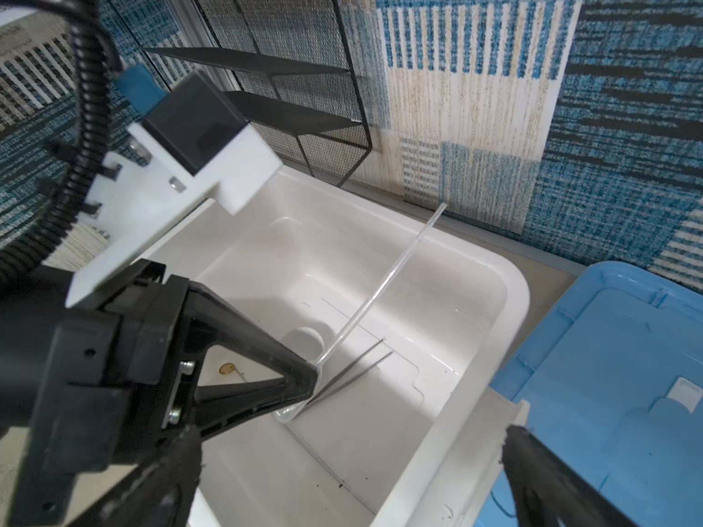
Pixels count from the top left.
What's the left-right separation from the fingertips to the blue lid at x=634, y=341? No need to be exact. Reply in plain English. -> Measured sideways from the fingers, the position of the blue lid at x=634, y=341 is 292 mm right.
From the tips of the fingers, how far forward along the approach axis is the big white tub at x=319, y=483? No need to be exact. Reply in plain English. -> Looking down the gripper's axis, the fingertips are behind the big white tub by 130 mm.
I need to center on the big white tub. Shift left or right? Reply in plain English. -> In this image, the big white tub sits on the gripper's left.
vertical gripper-frame offset to the big white tub? No need to be exact. Reply in plain English. -> In the wrist camera image, the vertical offset of the big white tub from the gripper's pointing line is 235 mm down.
